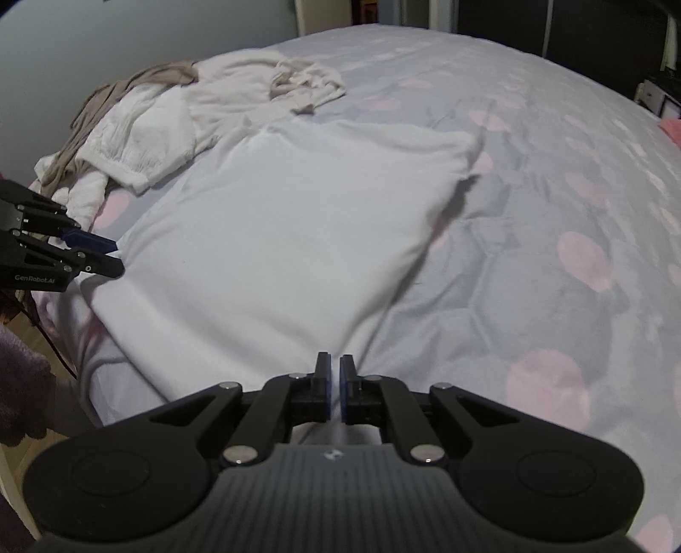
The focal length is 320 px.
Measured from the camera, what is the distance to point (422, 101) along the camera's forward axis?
1.449 ft

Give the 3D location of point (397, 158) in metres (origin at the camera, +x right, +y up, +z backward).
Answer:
(0.055, 0.122, -0.284)

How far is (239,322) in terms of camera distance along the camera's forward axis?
19.1 cm

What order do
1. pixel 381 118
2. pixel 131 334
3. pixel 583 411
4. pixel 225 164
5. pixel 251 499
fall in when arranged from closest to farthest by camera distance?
pixel 251 499
pixel 583 411
pixel 131 334
pixel 225 164
pixel 381 118

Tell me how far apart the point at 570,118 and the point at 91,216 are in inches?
33.50

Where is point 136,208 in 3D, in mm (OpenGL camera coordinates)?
(-242, 93, -316)

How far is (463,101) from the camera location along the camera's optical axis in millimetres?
451

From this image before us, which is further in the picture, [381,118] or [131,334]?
[381,118]

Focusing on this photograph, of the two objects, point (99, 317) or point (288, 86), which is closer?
point (99, 317)

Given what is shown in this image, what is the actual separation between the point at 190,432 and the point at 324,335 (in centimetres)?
12.4

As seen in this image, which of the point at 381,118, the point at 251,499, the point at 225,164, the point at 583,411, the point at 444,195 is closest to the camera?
the point at 251,499

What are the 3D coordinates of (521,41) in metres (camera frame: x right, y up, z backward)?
(1.114, 1.498, -1.259)

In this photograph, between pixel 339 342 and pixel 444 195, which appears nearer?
pixel 339 342

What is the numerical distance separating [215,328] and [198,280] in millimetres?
42

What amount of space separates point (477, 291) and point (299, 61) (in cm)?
52.3

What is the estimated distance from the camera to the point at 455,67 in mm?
611

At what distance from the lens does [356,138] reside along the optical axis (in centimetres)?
31.2

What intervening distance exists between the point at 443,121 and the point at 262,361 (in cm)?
40.5

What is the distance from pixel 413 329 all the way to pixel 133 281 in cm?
22.1

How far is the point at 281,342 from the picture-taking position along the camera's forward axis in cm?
17.5

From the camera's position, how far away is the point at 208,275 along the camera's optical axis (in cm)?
21.4

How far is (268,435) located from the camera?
6.5 cm

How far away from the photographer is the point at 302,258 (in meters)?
0.22
